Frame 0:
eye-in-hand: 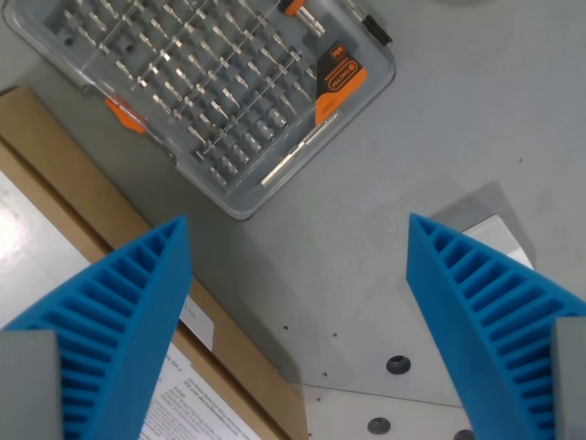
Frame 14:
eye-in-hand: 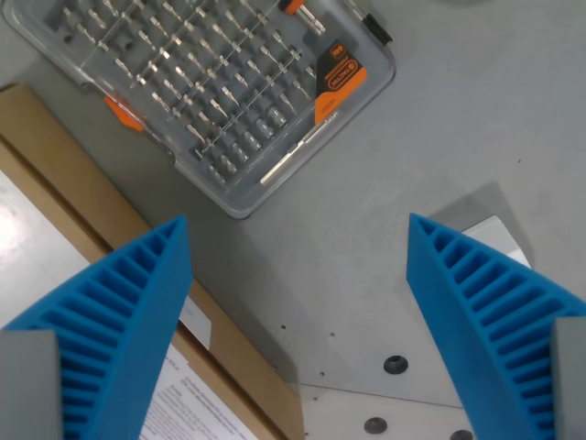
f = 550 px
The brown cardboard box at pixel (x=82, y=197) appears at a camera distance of thirty-one centimetres.
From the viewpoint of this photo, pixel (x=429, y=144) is thirty-four centimetres away.
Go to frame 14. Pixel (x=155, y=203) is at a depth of thirty-six centimetres.
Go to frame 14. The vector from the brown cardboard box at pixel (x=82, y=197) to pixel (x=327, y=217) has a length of fifteen centimetres.
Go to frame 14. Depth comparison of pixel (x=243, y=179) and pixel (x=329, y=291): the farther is pixel (x=329, y=291).
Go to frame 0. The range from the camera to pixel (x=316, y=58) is thirty centimetres.
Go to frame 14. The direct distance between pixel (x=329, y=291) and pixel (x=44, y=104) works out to twenty-one centimetres.
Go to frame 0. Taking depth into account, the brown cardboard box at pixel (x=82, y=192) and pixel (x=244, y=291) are thirteen centimetres apart.
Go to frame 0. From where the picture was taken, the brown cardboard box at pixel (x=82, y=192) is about thirty-one centimetres away.
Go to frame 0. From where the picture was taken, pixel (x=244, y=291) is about thirty-nine centimetres away.
